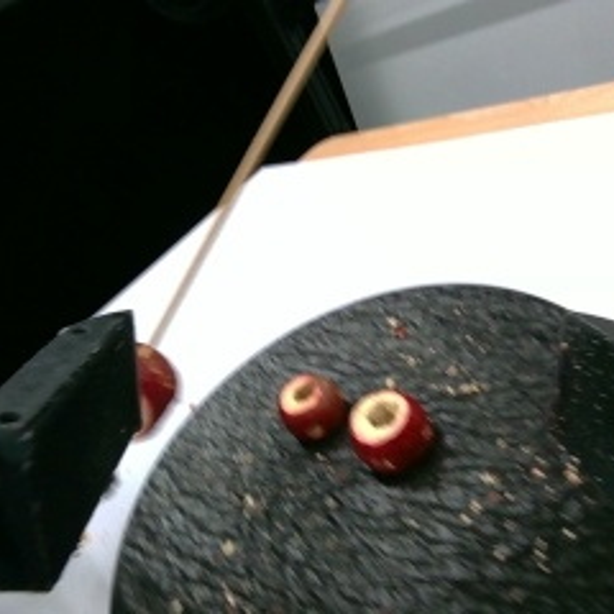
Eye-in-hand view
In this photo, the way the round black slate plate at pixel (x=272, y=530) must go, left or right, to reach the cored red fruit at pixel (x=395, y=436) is right.
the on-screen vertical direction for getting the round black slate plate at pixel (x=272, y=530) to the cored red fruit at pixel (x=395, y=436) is up
